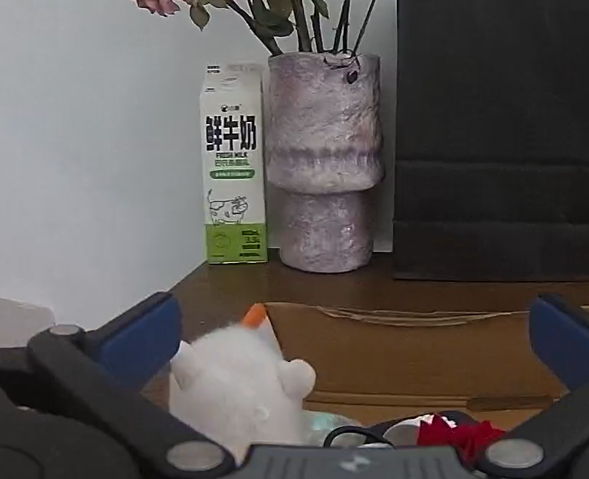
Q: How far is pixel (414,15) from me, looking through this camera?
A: Its depth is about 52.5cm.
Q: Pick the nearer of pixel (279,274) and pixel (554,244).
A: I'd say pixel (554,244).
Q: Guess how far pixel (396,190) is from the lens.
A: Its depth is about 56.5cm.
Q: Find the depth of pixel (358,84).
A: Close to 55.1cm.
